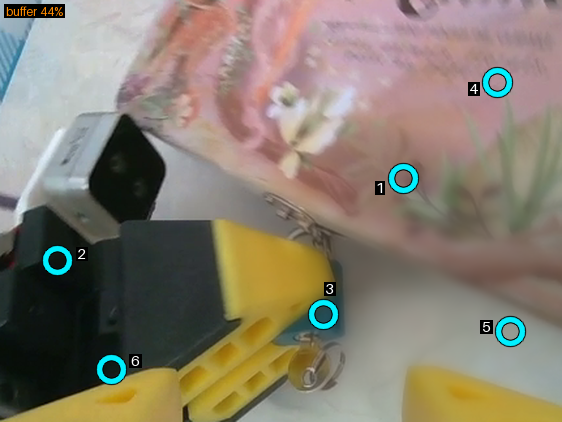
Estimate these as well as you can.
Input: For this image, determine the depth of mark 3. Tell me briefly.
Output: About 16.0 cm.
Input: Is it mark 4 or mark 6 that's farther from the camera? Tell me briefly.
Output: I think mark 6.
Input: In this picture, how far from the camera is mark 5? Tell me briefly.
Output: Estimated at 18.2 cm.
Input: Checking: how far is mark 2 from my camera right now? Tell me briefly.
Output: It's about 15.7 cm away.
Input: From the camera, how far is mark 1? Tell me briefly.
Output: Approximately 13.0 cm.
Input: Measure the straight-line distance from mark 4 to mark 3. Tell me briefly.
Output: Straight line: 8.3 cm.
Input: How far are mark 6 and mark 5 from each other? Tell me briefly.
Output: Roughly 13.5 cm.
